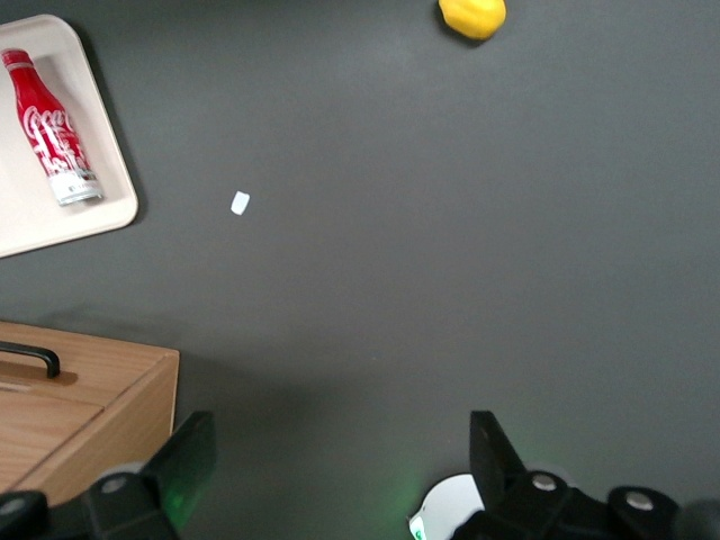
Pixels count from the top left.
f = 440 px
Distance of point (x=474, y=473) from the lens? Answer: 0.131 metres
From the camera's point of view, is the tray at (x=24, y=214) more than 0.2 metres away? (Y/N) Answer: Y
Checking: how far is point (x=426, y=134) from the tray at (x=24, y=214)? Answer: 0.555 metres
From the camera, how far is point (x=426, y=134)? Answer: 0.572 metres
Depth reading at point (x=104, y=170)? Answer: 0.572 metres
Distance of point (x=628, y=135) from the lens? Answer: 0.578 metres
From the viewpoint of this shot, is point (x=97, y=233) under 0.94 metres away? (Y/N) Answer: Y
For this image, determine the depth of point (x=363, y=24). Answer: 0.542 metres
